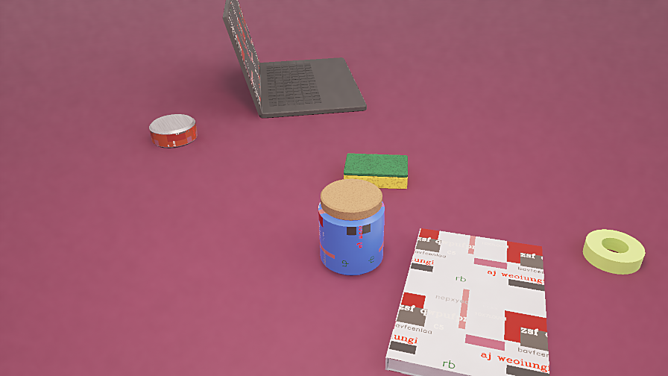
- Does the book at (x=471, y=309) appear deeper in the image than the can at (x=173, y=130)?
- No
- Where along the depth axis is the sponge at (x=378, y=169), counting from the camera, in centimeters?
- 83.9 centimeters
- Compute the norm of the vector from the sponge at (x=378, y=169) to the can at (x=173, y=130). Use centimeters.
- 39.2 centimeters
- So how far away from us is pixel (x=258, y=110) in this picture, in centimeters?
- 107.5 centimeters
- How much is the distance from pixel (x=377, y=107) to the book at (x=471, y=309), in centimeters?
- 62.5 centimeters
- Where along the depth axis is pixel (x=522, y=269), counting from the camera, in centimeters?
- 64.1 centimeters
- Is pixel (x=553, y=198) farther from the camera than pixel (x=607, y=296), or is it the other way around?
- Pixel (x=553, y=198)
- distance pixel (x=501, y=115) and pixel (x=553, y=198)
Use centimeters.
- 31.3 centimeters
